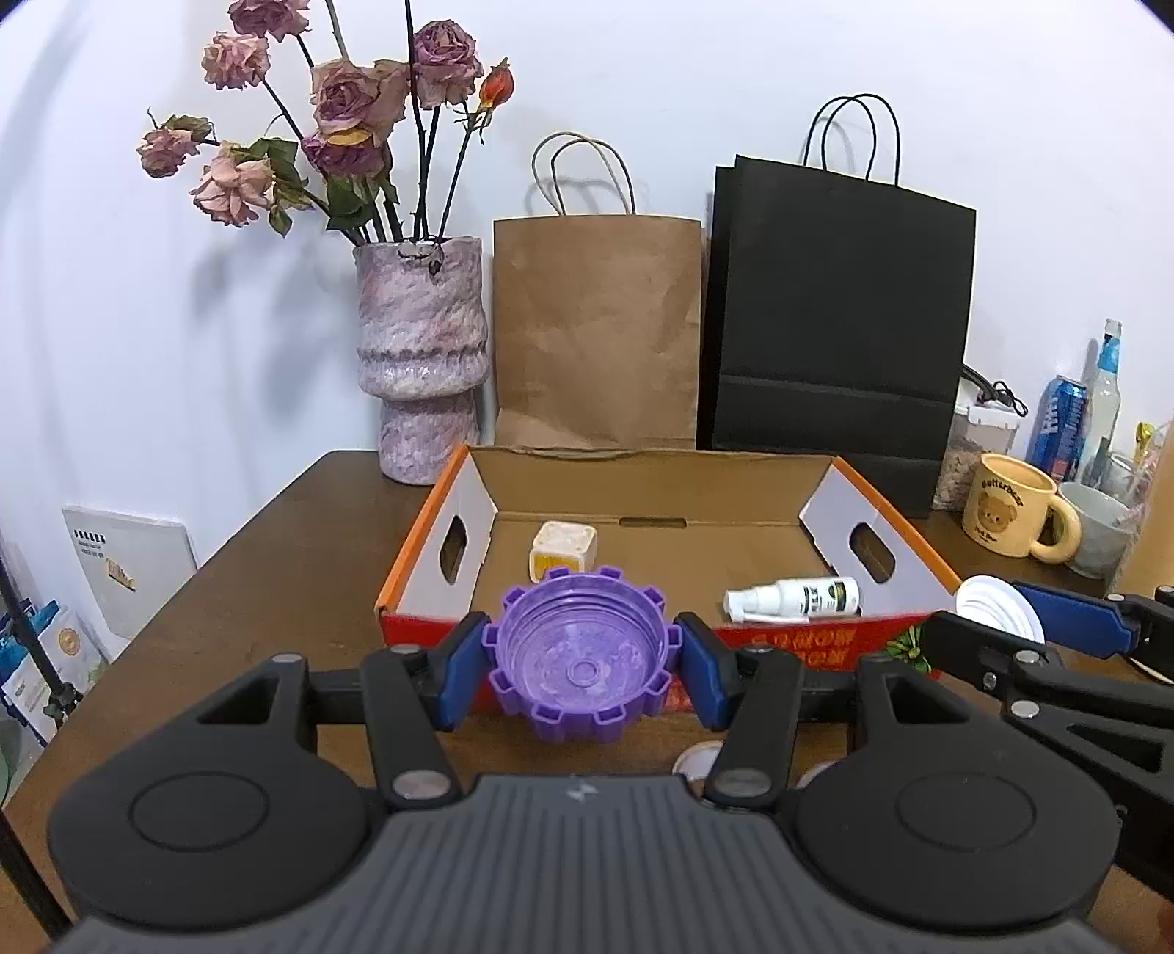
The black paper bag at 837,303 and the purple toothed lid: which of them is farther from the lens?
the black paper bag

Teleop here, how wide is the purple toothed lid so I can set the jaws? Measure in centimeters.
About 4.8 cm across.

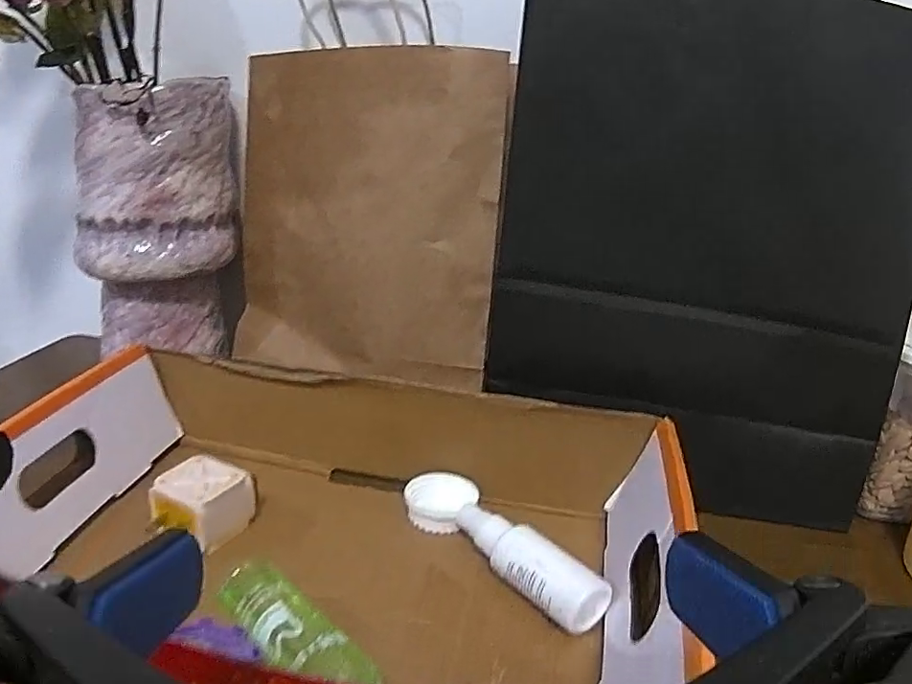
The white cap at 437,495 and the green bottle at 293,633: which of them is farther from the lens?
the white cap

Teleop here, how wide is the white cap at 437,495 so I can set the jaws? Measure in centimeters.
About 4.1 cm across.

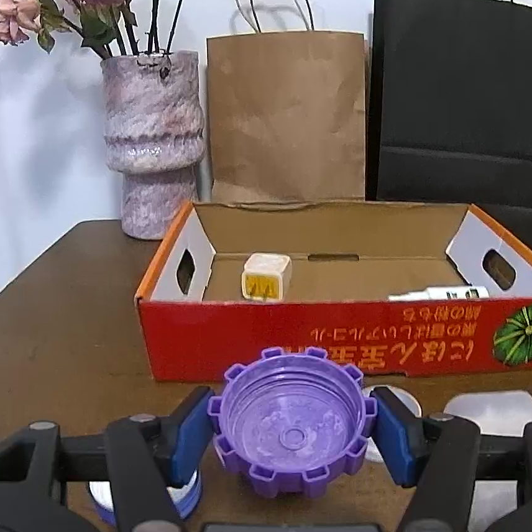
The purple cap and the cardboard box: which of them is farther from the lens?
the cardboard box

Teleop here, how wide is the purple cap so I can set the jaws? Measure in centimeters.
About 4.9 cm across.

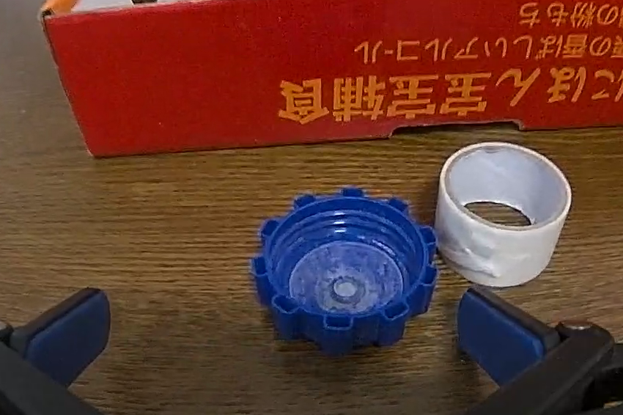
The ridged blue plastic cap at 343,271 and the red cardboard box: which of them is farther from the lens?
the red cardboard box

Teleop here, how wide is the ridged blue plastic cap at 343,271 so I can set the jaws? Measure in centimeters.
About 5.2 cm across.

